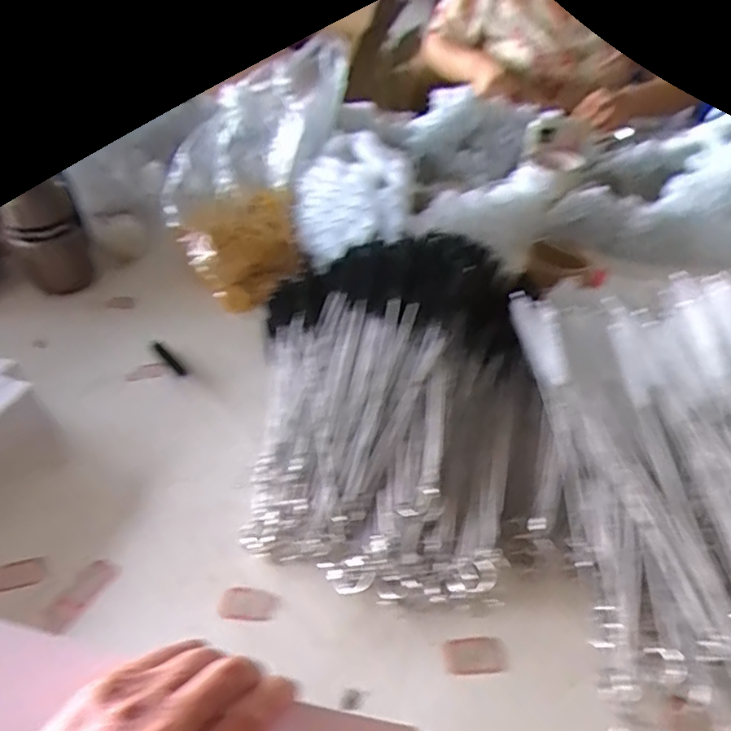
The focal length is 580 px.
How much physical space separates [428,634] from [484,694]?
49 millimetres

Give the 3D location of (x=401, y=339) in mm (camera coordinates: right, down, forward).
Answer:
(31, -22, 493)

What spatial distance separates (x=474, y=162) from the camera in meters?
0.90

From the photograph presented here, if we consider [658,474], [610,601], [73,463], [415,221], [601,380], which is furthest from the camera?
[415,221]

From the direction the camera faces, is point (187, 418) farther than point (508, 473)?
Yes

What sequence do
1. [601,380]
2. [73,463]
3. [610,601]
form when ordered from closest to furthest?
[610,601]
[601,380]
[73,463]

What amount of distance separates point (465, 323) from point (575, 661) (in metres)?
0.27

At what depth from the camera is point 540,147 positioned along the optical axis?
0.78 meters

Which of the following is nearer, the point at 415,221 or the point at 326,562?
the point at 326,562

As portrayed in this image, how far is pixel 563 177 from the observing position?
0.79 m

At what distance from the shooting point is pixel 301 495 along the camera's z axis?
42.9 centimetres

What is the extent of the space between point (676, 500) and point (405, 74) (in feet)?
7.62

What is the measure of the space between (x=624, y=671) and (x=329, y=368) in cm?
30.1

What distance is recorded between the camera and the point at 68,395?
561 mm

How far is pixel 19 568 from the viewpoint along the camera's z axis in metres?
0.43

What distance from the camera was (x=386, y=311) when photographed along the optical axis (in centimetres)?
50.9

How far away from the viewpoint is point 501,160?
89.4cm

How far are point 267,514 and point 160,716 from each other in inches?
6.65

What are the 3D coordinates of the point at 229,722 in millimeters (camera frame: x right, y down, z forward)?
(-64, 168, 272)

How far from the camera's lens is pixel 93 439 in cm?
58.9

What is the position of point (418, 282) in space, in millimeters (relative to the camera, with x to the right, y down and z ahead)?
(48, -74, 523)

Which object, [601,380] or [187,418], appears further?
[187,418]

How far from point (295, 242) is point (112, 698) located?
50.7cm
